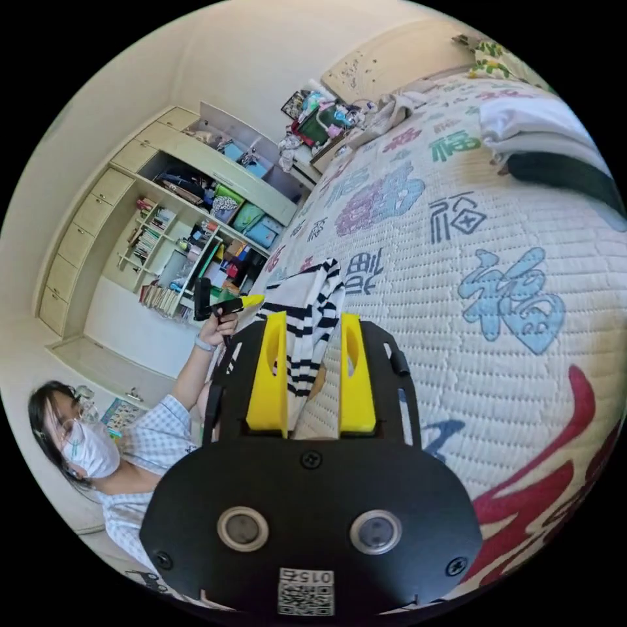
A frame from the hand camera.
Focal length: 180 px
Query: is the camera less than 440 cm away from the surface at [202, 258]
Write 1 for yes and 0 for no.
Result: 1
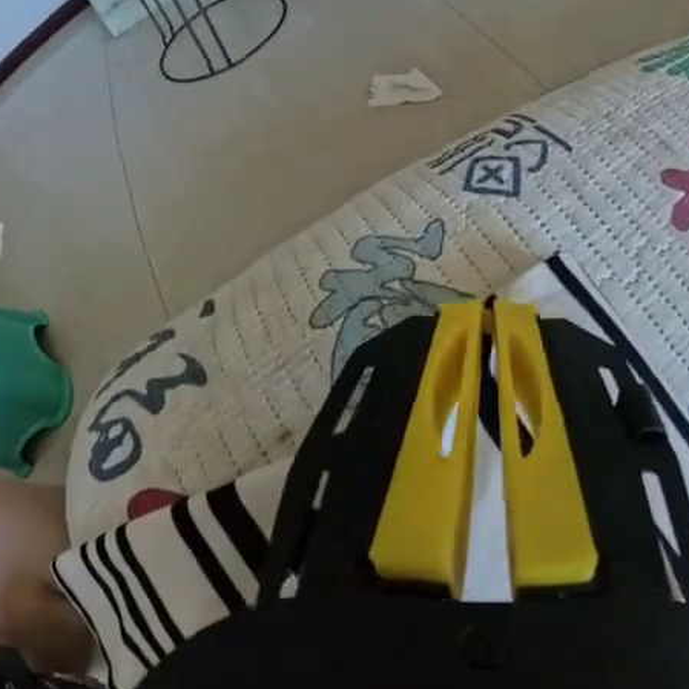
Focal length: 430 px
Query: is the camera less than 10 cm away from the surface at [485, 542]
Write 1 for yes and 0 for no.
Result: 0
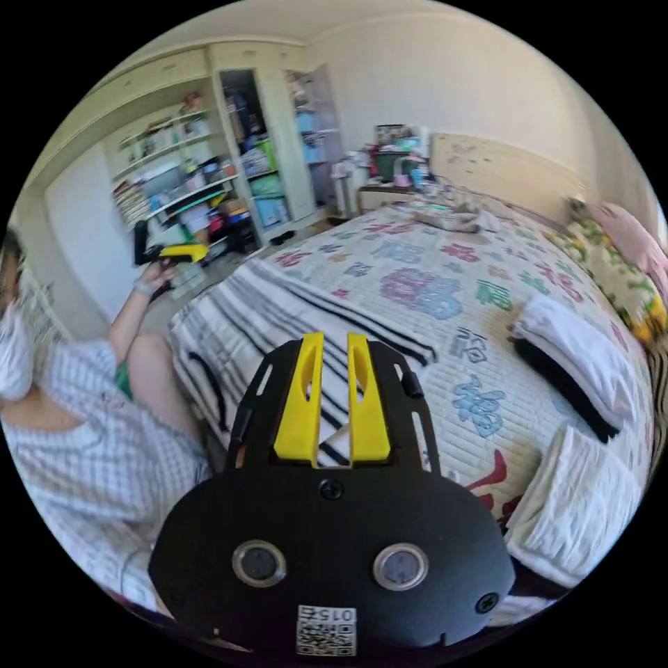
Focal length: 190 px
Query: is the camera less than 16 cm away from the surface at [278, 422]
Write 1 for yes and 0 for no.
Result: 1
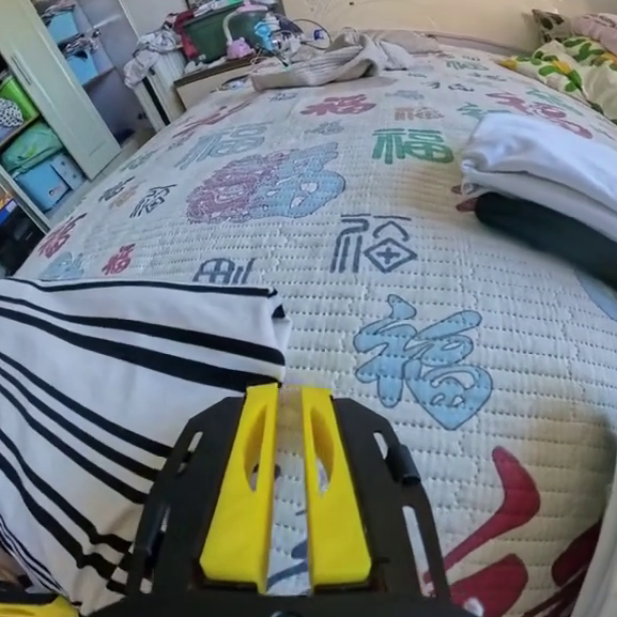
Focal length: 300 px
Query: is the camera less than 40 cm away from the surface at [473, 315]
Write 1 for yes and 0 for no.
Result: 1
